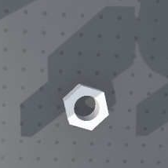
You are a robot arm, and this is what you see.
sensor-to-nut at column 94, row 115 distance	0.188 m
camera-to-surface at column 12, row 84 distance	0.187 m
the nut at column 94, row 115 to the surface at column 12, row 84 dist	0.058 m
